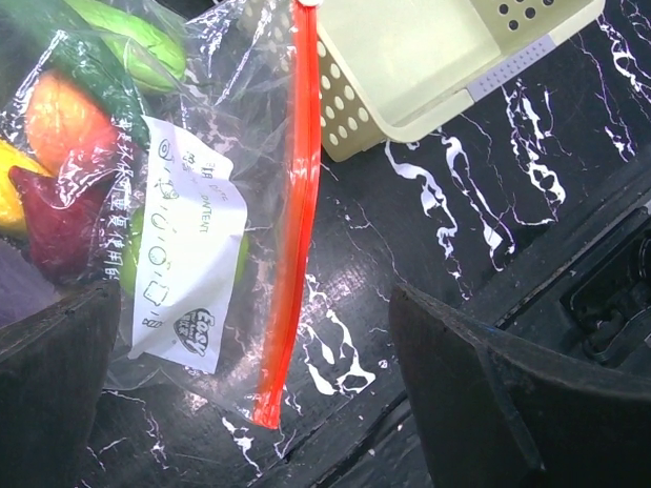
Query: Is the target, the red-orange tomato at (68,124), left or right of where the fingers are? Tell me briefly.
Result: Looks like left.
Query: Is the target, the zipper strip at (303,157), left or right of where the fingers are? Tell me briefly.
Result: Looks like right.
Query: Is the target, the green round fruit at (133,248), left or right of where the fingers are? Tell me briefly.
Result: Looks like left.
Query: Distance of the zipper strip at (303,157) from the lens? Tell me briefly.
Result: It's roughly 0.189 m from the lens.
Query: How far does the hand have to reach forward to get level with the red-orange tomato at (68,124)? Tell me briefly.
Result: Roughly 0.108 m.
Query: How much more forward travel do the fingers need to be level with the green round fruit at (133,248)? Tell me briefly.
Result: 0.048 m from the fingertips.
